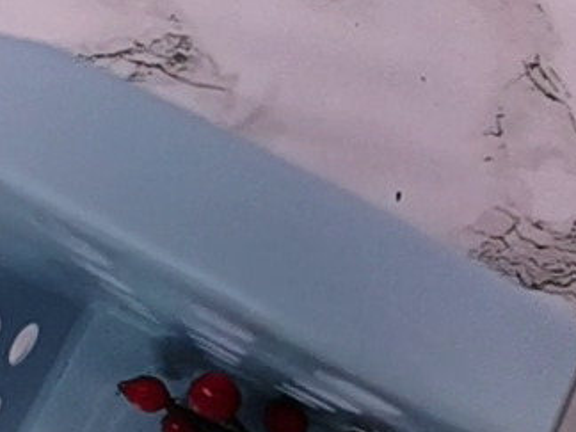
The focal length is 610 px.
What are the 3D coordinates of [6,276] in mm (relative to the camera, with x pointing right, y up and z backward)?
(-40, -8, -80)

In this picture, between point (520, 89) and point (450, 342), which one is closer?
point (450, 342)

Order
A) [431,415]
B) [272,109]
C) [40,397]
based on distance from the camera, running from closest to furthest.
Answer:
[431,415]
[40,397]
[272,109]

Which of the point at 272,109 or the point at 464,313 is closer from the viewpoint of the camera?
the point at 464,313

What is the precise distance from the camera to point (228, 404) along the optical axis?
10.2 cm

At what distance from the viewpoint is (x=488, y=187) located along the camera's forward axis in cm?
13.3

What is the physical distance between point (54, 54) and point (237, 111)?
3.43 inches

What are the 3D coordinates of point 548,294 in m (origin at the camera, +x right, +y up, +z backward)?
(0.058, -0.017, -0.128)

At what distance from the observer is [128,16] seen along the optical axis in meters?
0.14

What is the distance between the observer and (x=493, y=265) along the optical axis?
0.13 m

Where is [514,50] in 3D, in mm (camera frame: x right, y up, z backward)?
(56, 41, -141)

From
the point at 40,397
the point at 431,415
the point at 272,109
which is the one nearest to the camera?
the point at 431,415

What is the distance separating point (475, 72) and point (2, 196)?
0.12 meters

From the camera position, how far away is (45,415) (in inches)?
4.38

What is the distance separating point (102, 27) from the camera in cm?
13.4

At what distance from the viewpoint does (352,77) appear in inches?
5.35

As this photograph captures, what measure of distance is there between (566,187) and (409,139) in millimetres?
40

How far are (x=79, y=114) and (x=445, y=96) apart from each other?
0.11m

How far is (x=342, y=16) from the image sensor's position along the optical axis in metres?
0.14

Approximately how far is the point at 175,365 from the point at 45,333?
0.03 meters

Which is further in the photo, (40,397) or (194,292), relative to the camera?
(40,397)

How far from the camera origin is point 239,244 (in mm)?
42

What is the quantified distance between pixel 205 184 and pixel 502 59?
0.392 ft
